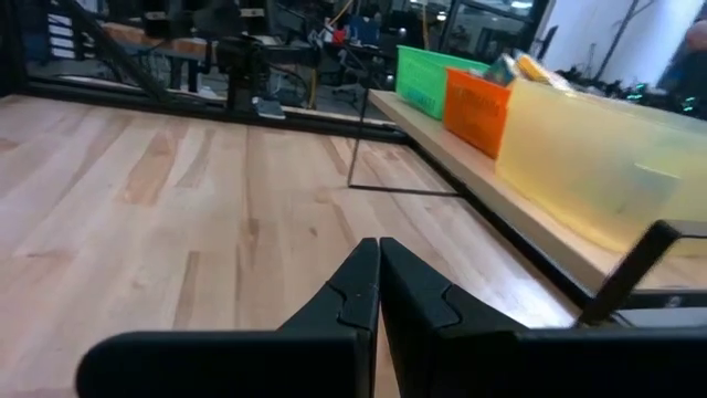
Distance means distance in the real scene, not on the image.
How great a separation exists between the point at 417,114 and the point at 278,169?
23.9 cm

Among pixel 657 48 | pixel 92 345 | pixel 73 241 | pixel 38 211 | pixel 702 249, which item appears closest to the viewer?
pixel 702 249

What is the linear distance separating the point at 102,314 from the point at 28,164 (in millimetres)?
274

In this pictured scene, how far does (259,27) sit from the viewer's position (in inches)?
20.33

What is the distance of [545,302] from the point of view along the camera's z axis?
1.271 feet

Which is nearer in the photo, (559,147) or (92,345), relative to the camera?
(559,147)

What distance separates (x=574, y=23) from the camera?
3877mm

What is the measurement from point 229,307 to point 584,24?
15.835 ft

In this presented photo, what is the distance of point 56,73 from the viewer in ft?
2.176

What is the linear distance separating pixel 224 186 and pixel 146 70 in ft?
1.108

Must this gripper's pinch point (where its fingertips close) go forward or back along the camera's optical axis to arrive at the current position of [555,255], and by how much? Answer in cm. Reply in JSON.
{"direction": "forward", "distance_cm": 8.2}

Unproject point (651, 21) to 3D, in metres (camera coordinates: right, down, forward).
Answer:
(3.000, -1.781, 3.567)

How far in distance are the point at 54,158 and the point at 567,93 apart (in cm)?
54.1

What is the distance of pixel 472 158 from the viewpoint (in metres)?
0.295

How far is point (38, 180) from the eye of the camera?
386 mm

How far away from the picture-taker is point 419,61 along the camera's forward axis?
1.355 ft

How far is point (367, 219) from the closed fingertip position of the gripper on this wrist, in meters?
0.361

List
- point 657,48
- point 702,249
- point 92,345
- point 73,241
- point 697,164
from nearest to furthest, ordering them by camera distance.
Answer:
point 697,164 < point 702,249 < point 92,345 < point 73,241 < point 657,48

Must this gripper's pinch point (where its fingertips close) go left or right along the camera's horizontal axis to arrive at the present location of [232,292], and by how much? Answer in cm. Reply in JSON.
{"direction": "left", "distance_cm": 11.3}

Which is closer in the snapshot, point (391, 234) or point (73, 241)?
point (73, 241)

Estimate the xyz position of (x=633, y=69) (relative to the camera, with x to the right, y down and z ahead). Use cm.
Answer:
(293.6, -135.8, 370.5)

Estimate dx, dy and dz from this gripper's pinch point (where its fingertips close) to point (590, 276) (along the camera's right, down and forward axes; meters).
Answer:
(0.104, 0.019, 0.062)

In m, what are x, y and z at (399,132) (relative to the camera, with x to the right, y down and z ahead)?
(0.108, -0.154, 0.823)

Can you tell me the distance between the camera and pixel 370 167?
0.639 m

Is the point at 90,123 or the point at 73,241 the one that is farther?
the point at 90,123

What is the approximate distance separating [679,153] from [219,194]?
1.393 feet

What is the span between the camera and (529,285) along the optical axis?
412mm
